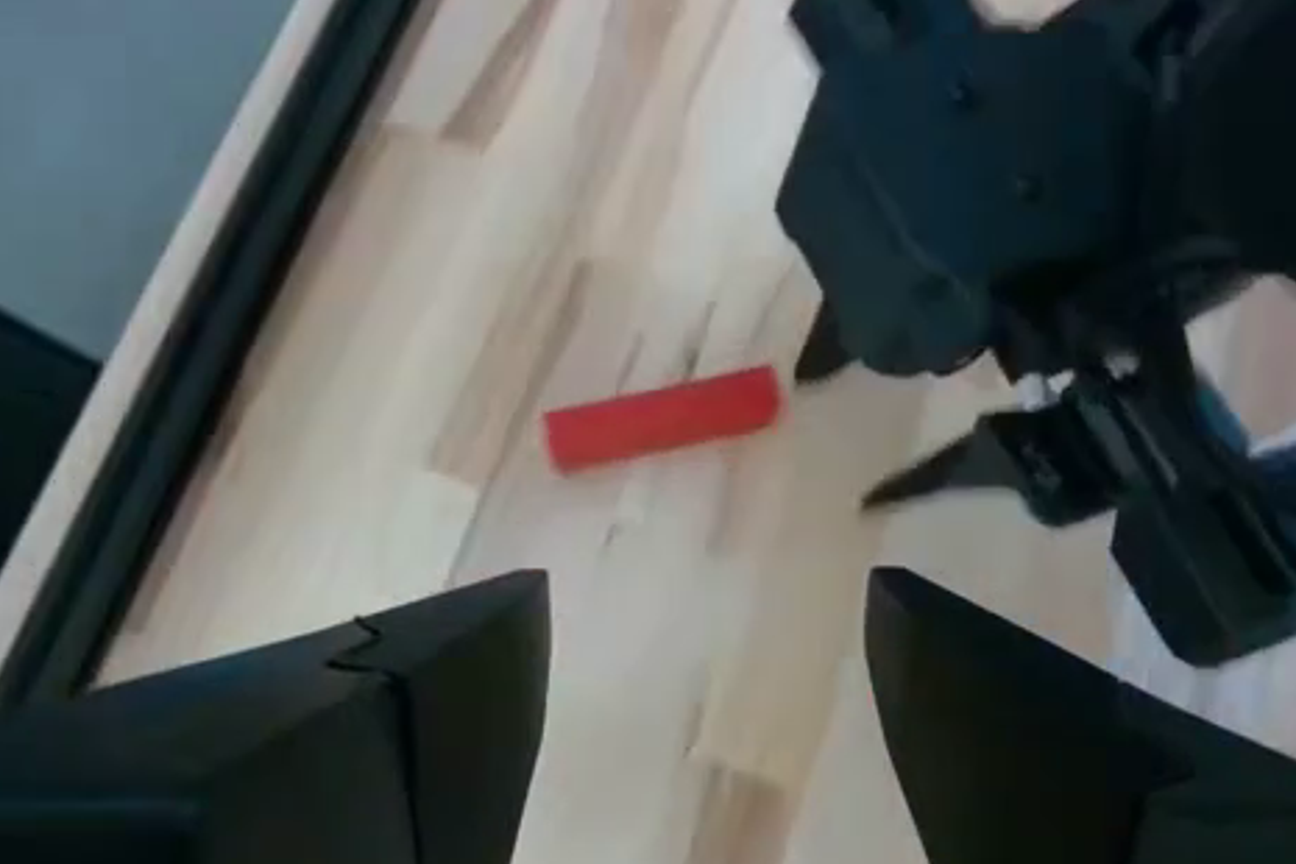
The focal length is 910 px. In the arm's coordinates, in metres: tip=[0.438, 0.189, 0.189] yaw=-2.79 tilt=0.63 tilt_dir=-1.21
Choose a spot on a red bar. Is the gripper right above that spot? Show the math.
Red bar: pixel (712, 408)
Going straight down, the gripper lands at: (663, 675)
Error right in the image ≈ 0.015 m
Error up in the image ≈ 0.081 m
Image right, in the arm's axes = (cos(yaw), sin(yaw)) = (cos(-2.79), sin(-2.79)) = (-0.939, -0.344)
Image up, in the arm's axes = (-sin(yaw), cos(yaw)) = (0.344, -0.939)
Move = error right * image right + error up * image up = 0.015 * (-0.939, -0.344) + 0.081 * (0.344, -0.939) = (0.014, -0.081) m
Goal = tip + move = (0.438, 0.189) + (0.014, -0.081) = (0.452, 0.108) m
Distance to move = sqrt(0.014^2 + (-0.081)^2) = 0.082 m
Lined up (within 0.02 m)? 0.082 >= 0.02, so no
